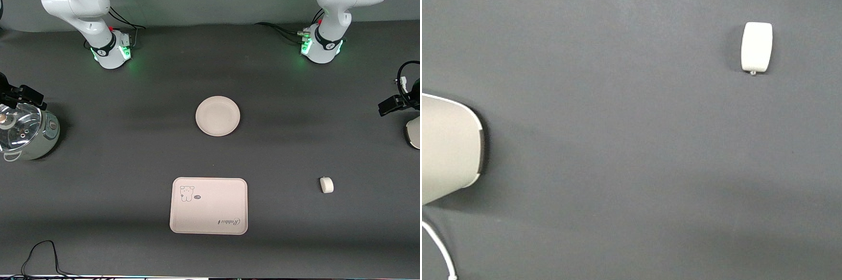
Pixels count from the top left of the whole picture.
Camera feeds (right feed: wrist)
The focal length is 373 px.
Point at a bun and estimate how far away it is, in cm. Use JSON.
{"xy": [757, 47], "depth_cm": 48.0}
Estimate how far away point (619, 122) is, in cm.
55.1
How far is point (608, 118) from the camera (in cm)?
55.2
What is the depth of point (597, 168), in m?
0.572
